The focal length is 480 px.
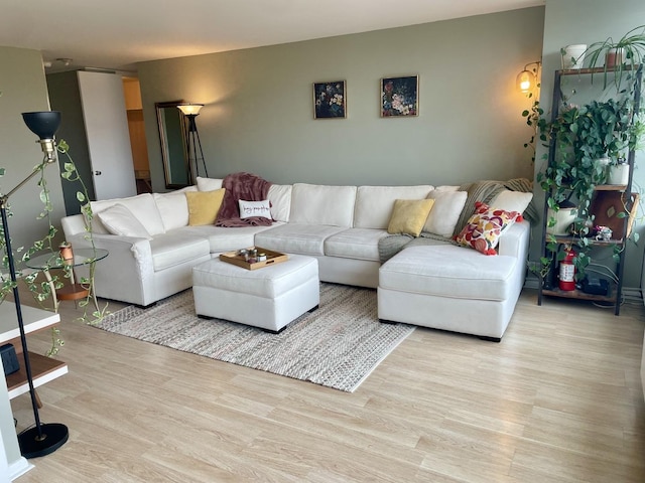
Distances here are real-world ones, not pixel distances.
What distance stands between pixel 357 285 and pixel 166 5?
2.64m

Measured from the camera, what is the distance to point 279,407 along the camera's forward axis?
2389mm

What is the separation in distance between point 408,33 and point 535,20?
111 centimetres

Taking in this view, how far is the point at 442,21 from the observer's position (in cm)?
432

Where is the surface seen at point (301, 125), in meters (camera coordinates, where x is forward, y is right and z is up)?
(5.28, -0.23, 1.29)

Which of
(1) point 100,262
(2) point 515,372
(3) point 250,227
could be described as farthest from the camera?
(3) point 250,227

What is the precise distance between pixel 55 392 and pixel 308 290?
1.69m

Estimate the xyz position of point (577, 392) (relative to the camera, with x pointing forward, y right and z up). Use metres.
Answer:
(2.41, 1.29, -0.77)

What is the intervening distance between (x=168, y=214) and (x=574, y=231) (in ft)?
11.8

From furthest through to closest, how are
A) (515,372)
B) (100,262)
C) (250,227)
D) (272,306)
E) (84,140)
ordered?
(84,140) > (250,227) > (100,262) > (272,306) > (515,372)

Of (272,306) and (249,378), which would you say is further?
(272,306)

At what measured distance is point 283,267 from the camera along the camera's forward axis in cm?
333

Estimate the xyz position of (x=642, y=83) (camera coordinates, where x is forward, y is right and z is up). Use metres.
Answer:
(3.34, 2.25, 1.11)

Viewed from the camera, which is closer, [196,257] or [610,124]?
[610,124]

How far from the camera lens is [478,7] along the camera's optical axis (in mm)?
3904

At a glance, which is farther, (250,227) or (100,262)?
(250,227)

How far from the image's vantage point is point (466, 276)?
3000 millimetres

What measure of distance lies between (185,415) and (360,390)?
89 centimetres

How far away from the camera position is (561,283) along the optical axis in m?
3.61

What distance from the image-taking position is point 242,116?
5.64m

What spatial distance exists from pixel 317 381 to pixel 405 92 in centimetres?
311

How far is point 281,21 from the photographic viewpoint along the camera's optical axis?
4.14m

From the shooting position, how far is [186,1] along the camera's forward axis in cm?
342
